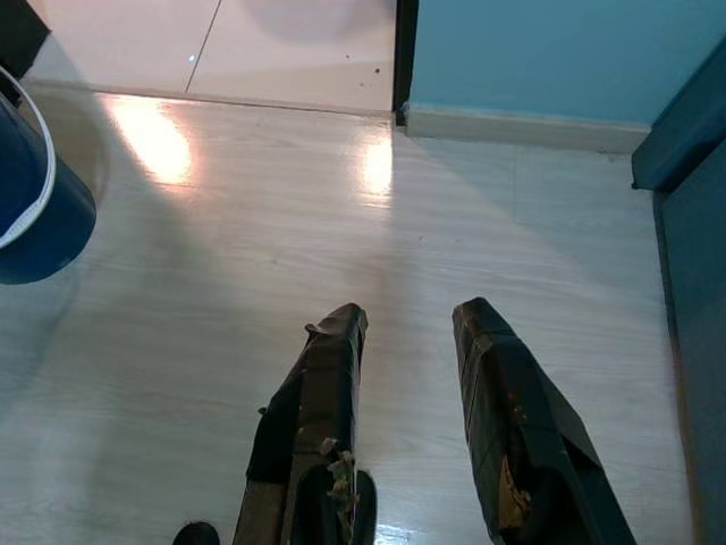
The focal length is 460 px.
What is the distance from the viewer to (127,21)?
3.196 feet

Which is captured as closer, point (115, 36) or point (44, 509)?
point (44, 509)

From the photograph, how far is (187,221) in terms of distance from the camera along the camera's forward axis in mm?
788

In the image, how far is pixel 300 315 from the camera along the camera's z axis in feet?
2.333

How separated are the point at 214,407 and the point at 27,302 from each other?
0.368m

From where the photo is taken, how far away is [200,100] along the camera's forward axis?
2.901ft

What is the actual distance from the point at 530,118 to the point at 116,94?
781 mm

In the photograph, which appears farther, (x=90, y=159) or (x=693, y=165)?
(x=90, y=159)

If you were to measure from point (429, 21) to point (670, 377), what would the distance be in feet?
2.015

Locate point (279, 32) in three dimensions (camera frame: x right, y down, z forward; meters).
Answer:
(-0.175, -0.503, 0.974)

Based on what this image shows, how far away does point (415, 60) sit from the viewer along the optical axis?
720mm

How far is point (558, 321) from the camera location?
69.4cm

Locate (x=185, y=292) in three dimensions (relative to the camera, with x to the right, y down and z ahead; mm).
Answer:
(-285, 38, 741)

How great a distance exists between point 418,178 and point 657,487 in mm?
567

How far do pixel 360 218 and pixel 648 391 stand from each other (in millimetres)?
500

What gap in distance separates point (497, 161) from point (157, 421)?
2.285 feet

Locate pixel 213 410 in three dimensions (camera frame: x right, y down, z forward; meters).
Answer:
(-0.213, 0.204, 0.660)

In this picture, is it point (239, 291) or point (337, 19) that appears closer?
point (239, 291)

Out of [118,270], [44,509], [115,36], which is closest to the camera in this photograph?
[44,509]

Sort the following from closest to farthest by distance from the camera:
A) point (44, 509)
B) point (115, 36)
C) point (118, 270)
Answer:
point (44, 509) < point (118, 270) < point (115, 36)

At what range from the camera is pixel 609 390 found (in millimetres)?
648

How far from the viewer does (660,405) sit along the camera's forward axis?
63.4 centimetres

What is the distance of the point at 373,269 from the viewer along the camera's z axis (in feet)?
2.419
